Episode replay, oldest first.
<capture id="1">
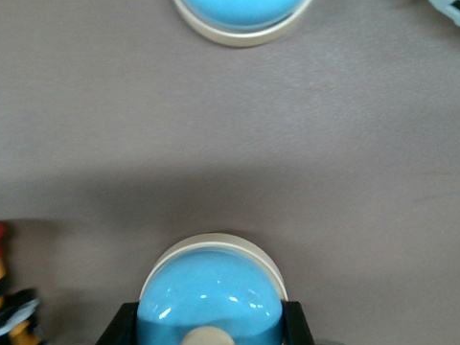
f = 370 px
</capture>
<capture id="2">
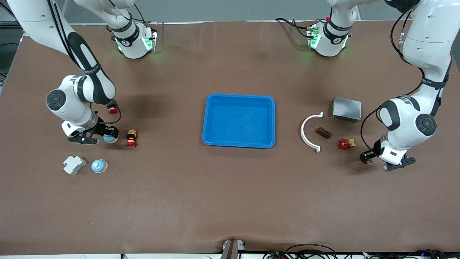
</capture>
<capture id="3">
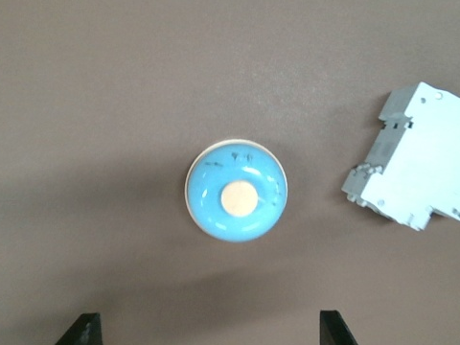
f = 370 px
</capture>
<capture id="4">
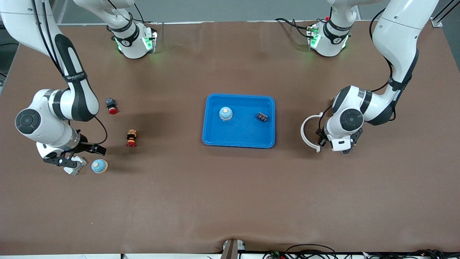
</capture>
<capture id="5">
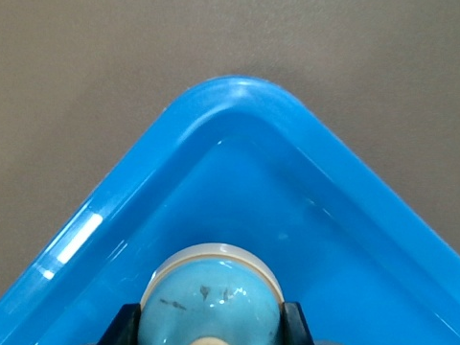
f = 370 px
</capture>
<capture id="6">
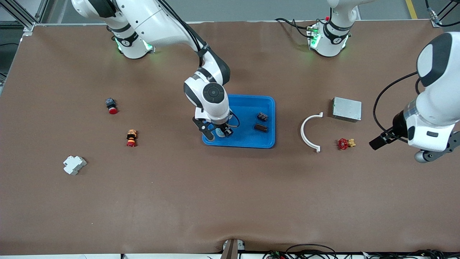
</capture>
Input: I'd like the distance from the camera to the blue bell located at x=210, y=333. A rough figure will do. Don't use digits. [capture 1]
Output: twelve centimetres
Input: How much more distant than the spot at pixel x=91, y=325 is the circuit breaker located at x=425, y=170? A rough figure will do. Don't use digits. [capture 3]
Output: seven centimetres
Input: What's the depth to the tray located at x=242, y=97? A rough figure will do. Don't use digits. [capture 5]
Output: fifteen centimetres
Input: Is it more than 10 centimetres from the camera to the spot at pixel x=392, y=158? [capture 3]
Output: yep
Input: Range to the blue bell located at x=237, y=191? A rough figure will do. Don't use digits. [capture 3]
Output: twenty centimetres
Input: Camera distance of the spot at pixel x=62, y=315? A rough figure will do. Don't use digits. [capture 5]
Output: nineteen centimetres
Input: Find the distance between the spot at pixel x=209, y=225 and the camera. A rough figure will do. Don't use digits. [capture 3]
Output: twenty-one centimetres
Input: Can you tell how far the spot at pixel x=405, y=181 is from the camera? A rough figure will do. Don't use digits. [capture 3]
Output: twenty-one centimetres
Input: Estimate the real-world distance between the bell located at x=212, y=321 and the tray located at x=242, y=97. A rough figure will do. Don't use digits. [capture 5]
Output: nine centimetres
